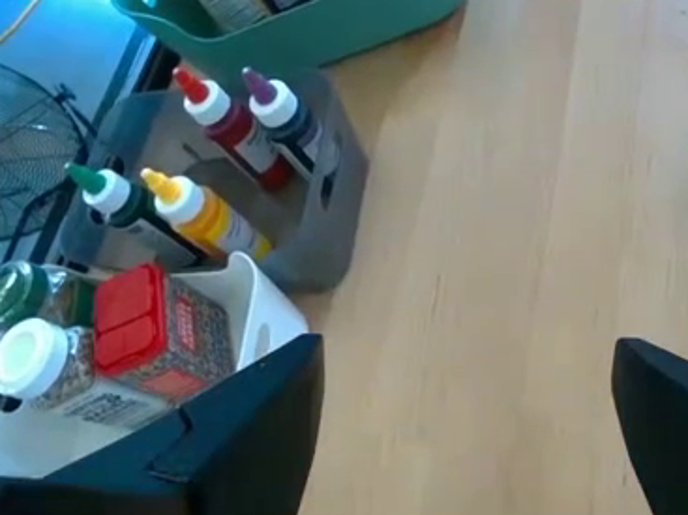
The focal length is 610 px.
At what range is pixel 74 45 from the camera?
2350 millimetres

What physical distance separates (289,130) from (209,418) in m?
0.34

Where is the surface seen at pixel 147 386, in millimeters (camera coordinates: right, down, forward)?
(-121, 80, 390)

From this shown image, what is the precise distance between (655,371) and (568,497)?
0.873ft

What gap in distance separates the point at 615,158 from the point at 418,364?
187 mm

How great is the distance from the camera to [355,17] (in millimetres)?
470

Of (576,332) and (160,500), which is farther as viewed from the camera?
(576,332)

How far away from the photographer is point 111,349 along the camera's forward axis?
374 mm

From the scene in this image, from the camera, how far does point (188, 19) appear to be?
1.730ft

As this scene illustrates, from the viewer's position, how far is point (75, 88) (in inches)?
87.47

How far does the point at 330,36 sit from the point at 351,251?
0.592 feet

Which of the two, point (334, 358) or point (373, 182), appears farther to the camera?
point (373, 182)

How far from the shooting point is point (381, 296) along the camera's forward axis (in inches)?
16.29

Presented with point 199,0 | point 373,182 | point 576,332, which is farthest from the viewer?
point 199,0

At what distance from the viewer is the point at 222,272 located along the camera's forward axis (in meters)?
0.41

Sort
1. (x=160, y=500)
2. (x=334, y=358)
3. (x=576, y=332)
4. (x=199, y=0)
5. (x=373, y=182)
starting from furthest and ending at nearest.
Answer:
(x=199, y=0)
(x=373, y=182)
(x=334, y=358)
(x=576, y=332)
(x=160, y=500)

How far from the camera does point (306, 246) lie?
387 millimetres

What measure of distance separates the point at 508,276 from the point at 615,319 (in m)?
0.07

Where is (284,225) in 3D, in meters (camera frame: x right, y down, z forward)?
(-0.045, -0.025, 0.477)

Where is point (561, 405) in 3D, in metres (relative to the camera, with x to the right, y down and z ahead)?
(0.124, 0.085, 0.335)

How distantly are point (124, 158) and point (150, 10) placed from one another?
12.0 cm

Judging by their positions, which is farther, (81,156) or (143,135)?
(81,156)

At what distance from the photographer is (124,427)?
446 mm
